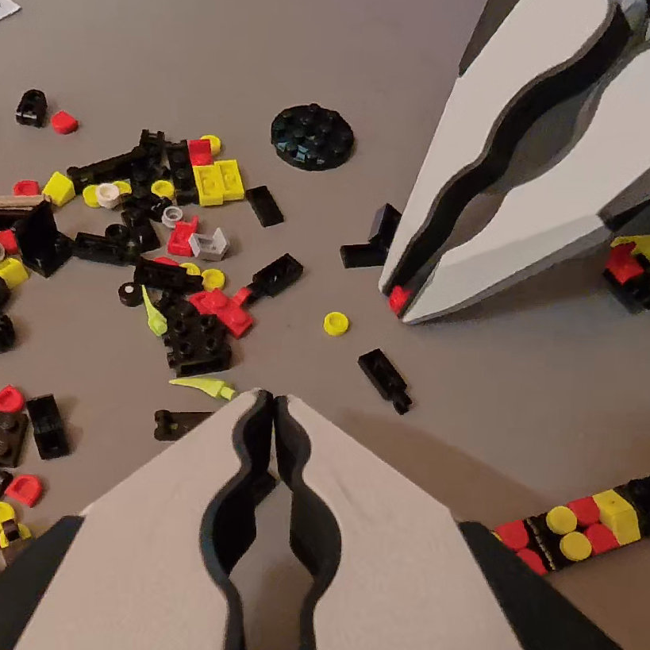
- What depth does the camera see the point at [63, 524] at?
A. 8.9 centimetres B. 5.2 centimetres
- A.
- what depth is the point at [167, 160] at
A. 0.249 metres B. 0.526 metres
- A.
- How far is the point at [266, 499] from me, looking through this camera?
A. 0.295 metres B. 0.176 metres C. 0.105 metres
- B.
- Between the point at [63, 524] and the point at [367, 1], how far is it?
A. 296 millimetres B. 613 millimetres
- A.
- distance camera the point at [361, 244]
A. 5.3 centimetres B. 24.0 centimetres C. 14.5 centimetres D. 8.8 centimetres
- B.
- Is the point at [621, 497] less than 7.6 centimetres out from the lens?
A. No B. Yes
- A.
